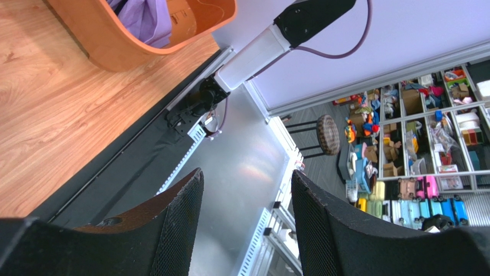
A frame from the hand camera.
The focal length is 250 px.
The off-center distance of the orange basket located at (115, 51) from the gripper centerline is twenty-four centimetres left.
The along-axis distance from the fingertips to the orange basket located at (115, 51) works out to thirty-two centimetres.
